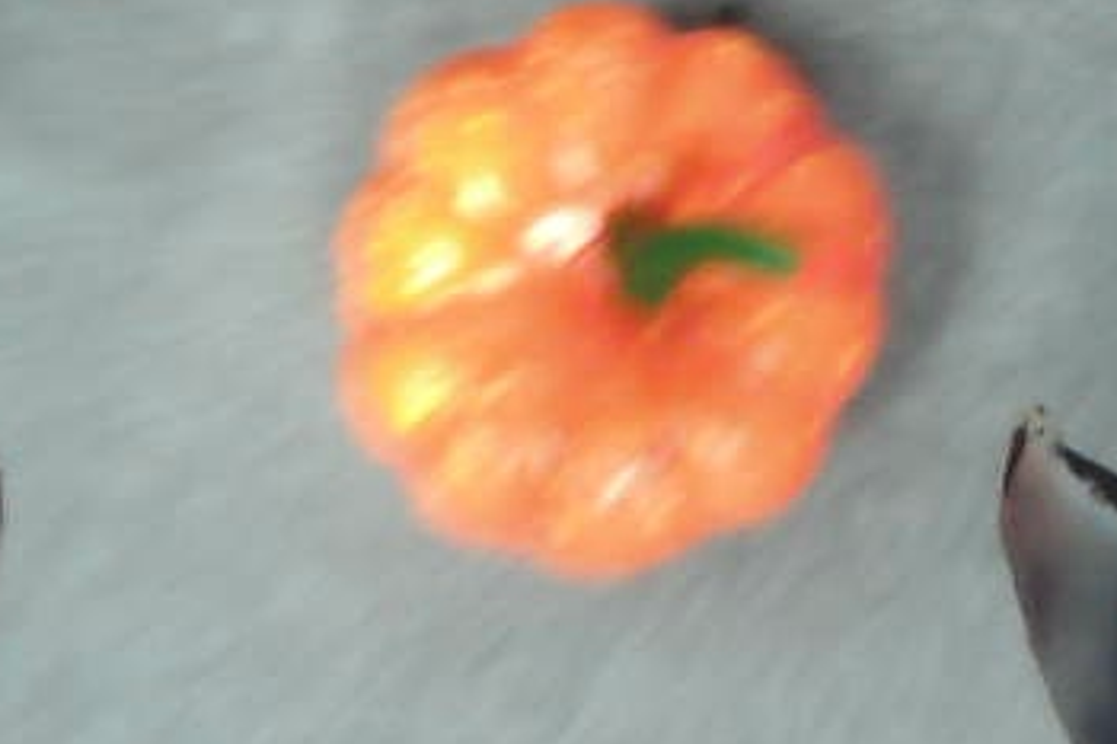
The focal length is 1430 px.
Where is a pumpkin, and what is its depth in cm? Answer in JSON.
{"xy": [611, 282], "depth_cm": 19.4}
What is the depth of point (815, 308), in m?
0.193
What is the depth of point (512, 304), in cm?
19.5
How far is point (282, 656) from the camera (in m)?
0.245
